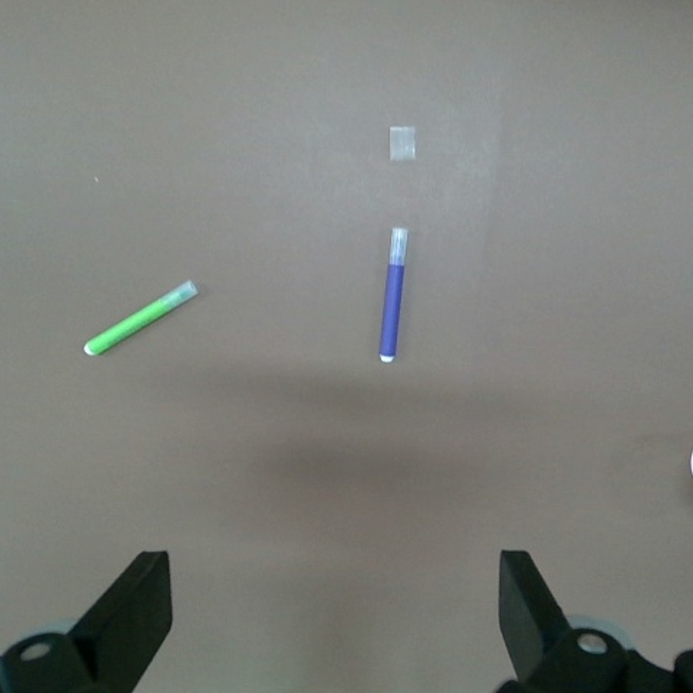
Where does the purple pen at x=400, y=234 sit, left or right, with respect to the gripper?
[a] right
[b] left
[a] right
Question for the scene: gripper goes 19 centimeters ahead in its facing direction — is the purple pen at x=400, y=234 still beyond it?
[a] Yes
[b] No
[a] Yes
